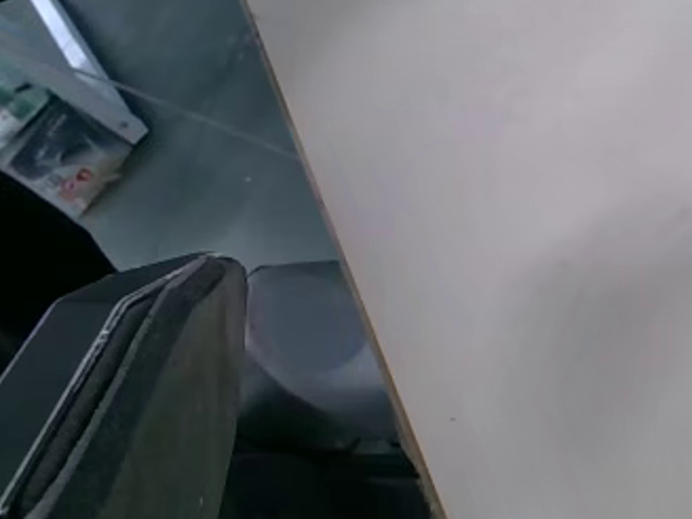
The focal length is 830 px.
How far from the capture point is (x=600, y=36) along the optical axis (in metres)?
0.20

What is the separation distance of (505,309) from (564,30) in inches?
2.99

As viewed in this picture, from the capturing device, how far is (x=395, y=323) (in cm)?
20.5

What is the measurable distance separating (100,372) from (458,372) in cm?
12.9

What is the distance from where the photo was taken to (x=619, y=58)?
0.19m

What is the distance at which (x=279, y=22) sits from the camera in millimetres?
276

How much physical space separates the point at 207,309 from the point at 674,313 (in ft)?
0.37

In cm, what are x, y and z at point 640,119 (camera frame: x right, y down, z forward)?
(6.8, -3.3, 18.4)

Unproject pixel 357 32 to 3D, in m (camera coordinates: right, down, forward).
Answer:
(0.004, -0.070, 0.253)

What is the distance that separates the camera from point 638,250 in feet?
0.57

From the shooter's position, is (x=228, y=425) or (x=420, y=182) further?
(x=420, y=182)

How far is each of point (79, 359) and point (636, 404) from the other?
0.400 ft

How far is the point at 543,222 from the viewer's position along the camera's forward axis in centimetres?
19.0

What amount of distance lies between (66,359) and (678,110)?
0.499 feet

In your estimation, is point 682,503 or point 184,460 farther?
point 682,503

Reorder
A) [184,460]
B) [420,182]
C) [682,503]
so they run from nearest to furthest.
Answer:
[184,460] < [682,503] < [420,182]

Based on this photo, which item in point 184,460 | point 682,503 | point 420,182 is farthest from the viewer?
point 420,182

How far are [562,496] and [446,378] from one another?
0.129 ft

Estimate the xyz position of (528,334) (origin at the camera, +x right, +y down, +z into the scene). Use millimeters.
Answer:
(41, 17, 182)

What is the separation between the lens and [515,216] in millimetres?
195

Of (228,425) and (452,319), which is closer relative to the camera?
(228,425)

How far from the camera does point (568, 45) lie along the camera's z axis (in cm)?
20.5

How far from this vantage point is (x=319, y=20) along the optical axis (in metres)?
0.27
